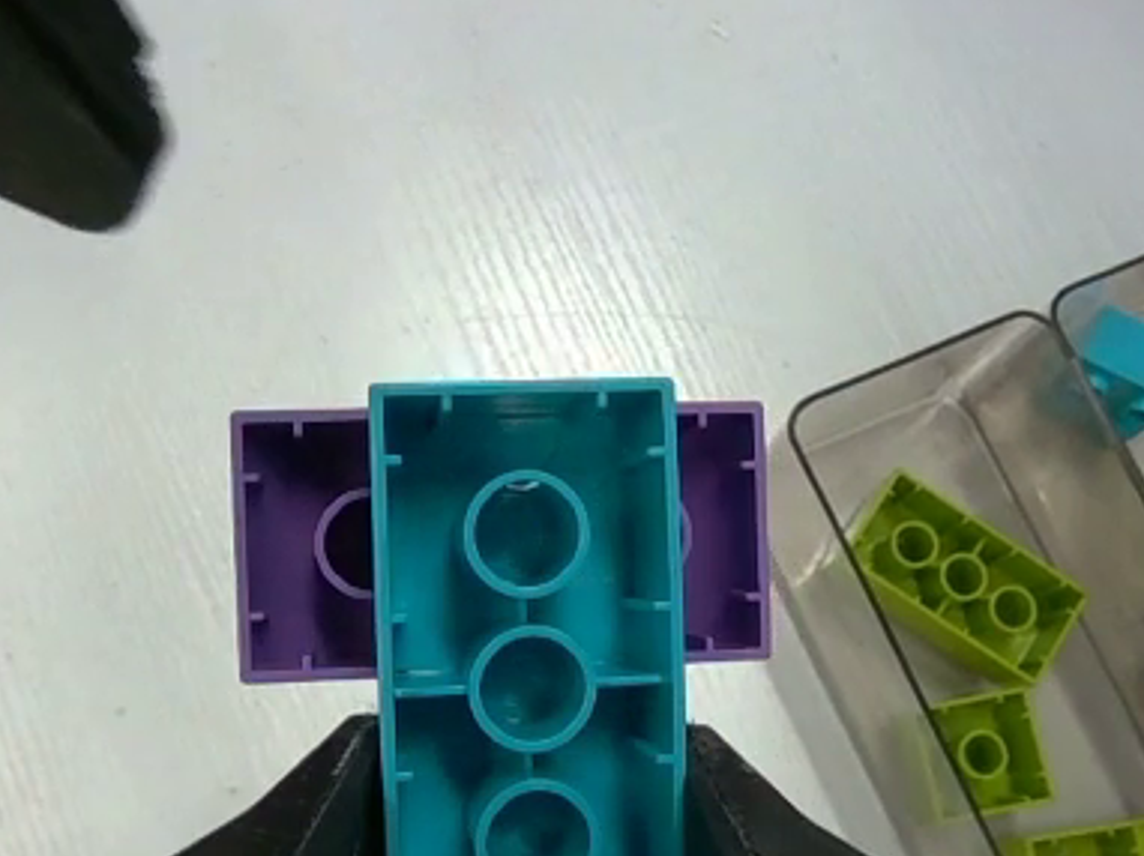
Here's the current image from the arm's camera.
Operator: Using column numbers that increase to the right, is the column of the purple brick seen at column 303, row 504 the smaller number compared with the lime green brick seen at column 953, row 579?
Robot: Yes
Operator: Which side of the lime green brick seen at column 953, row 579, left or right in the camera view, faces away from the purple brick seen at column 303, row 504?
Robot: Right
